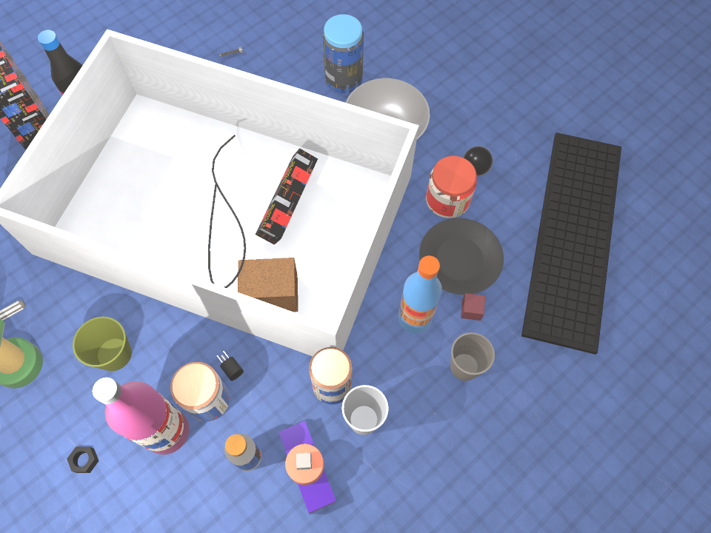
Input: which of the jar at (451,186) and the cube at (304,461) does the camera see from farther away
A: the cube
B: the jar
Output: B
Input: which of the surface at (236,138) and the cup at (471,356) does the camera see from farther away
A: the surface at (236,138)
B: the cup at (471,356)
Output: A
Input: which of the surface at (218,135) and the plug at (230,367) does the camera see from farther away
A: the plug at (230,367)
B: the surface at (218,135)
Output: B
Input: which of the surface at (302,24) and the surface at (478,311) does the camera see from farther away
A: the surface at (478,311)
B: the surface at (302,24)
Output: B
